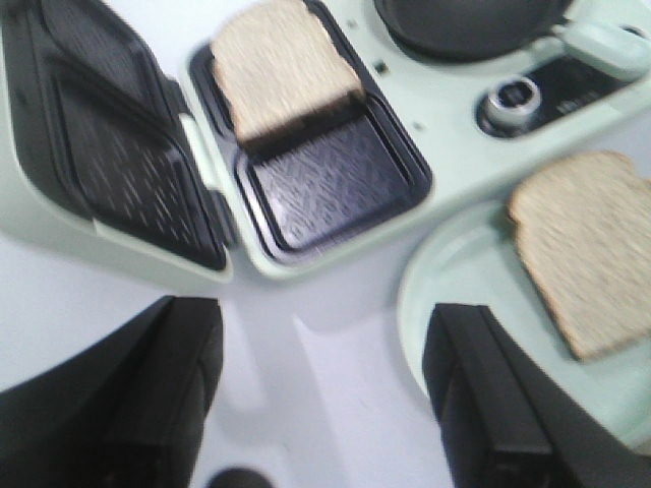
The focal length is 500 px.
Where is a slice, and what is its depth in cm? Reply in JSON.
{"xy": [580, 212], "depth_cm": 36.6}
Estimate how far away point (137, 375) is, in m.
0.087
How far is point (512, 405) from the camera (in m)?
0.081
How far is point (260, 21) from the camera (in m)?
0.436
